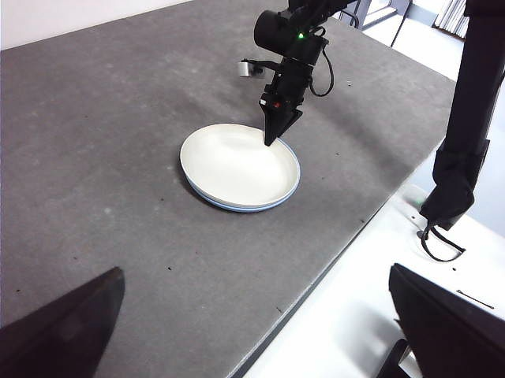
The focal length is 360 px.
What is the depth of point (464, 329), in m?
0.08
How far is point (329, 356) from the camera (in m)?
0.46
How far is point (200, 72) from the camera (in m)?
0.81
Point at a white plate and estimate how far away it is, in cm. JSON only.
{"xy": [226, 161], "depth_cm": 63.1}
